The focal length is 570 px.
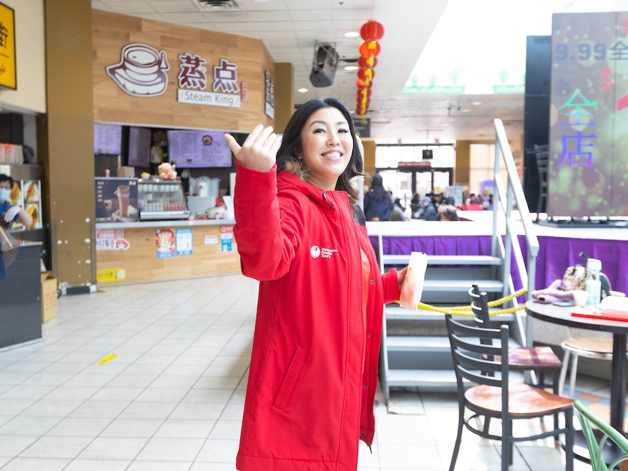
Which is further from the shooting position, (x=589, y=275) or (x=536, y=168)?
(x=536, y=168)

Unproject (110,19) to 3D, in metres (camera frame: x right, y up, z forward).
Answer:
(-2.93, 3.11, 8.27)

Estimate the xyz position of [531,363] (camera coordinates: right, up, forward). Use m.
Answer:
(1.16, -0.68, 3.05)

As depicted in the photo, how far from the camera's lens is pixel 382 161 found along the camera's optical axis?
29.1 meters

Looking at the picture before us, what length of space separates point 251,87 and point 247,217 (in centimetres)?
906

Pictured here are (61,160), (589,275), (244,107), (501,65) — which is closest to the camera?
(589,275)

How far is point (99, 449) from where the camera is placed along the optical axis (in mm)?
3157

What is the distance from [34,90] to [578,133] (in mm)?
6504

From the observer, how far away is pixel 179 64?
894cm

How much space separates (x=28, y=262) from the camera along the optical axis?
5.15 meters

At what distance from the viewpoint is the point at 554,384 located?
3.63 metres

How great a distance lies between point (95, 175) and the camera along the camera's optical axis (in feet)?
27.7

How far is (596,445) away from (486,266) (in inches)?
144

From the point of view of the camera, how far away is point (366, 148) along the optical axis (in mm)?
27802

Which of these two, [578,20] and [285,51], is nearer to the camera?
[578,20]

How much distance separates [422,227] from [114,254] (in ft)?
16.0

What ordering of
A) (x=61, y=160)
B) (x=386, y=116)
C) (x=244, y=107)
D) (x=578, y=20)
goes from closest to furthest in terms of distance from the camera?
1. (x=578, y=20)
2. (x=61, y=160)
3. (x=244, y=107)
4. (x=386, y=116)

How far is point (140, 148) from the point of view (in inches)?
375

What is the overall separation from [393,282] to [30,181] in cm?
677

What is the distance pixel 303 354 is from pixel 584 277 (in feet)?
8.38

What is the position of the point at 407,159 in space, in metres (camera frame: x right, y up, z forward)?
(4.69, 3.84, 28.89)

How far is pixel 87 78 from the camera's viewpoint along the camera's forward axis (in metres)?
7.90

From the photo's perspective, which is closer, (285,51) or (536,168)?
(536,168)
